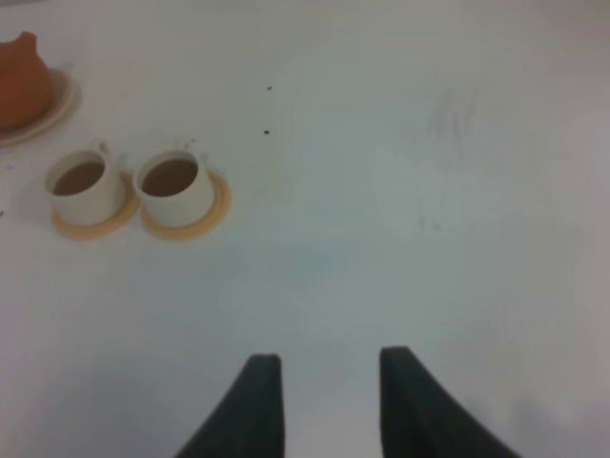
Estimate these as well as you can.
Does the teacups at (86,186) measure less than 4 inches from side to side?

Yep

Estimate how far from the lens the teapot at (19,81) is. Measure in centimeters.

About 52.5 centimeters

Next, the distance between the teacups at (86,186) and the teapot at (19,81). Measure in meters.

About 0.149 meters

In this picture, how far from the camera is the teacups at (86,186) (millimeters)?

About 456 millimeters

